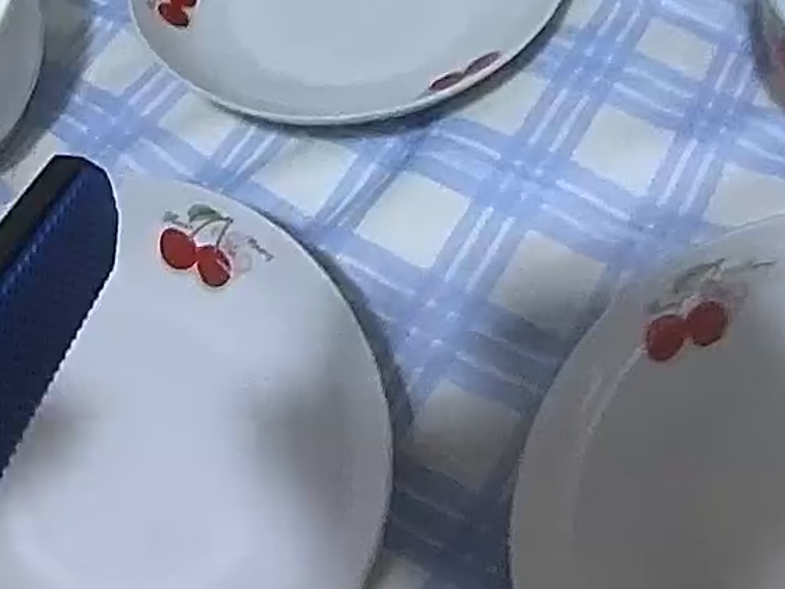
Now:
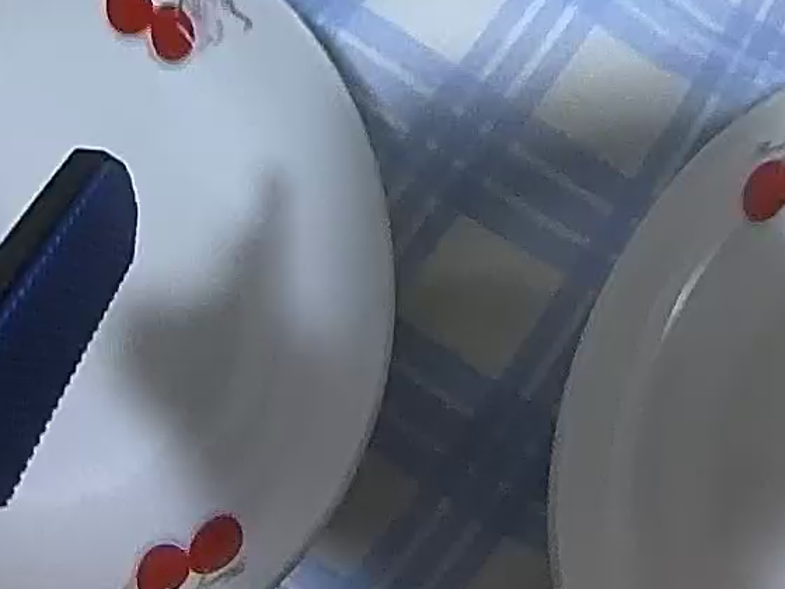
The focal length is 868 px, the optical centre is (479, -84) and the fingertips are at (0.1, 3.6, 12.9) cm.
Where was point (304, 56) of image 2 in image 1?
[310, 276]
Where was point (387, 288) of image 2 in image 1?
[386, 435]
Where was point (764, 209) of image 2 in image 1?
[665, 351]
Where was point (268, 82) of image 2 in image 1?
[285, 295]
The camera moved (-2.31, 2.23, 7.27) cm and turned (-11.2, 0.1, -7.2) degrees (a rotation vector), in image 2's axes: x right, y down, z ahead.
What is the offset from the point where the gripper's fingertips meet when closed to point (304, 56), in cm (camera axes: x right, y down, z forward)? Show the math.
Match in image 1: (310, 276)
Lens distortion: too large to triangulate
Estimated depth ≈ 18.9 cm
Right of the camera = (x − centre x) × depth ÷ focal length = (304 − 479) × 18.9 ÷ 868 = -3.8 cm
Down from the camera = (y − centre y) × depth ÷ focal length = (56 − (-84)) × 18.9 ÷ 868 = 3.0 cm
From the fingertips = (right, down, depth) − fingertips = (-3.8, 3.0, 18.9) − (0.1, 3.6, 12.9) = (-3.9, -0.6, 6.0) cm
Between the fingers? no
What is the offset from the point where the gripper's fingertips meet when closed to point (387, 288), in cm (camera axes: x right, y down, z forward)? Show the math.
Match in image 1: (386, 435)
Lens distortion: too large to triangulate
Estimated depth ≈ 15.1 cm
Right of the camera ≈ -1.7 cm
Down from the camera ≈ 7.0 cm
From the fingertips = (right, down, depth) − fingertips = (-1.7, 7.0, 15.1) − (0.1, 3.6, 12.9) = (-1.8, 3.4, 2.2) cm
Between the fingers? no
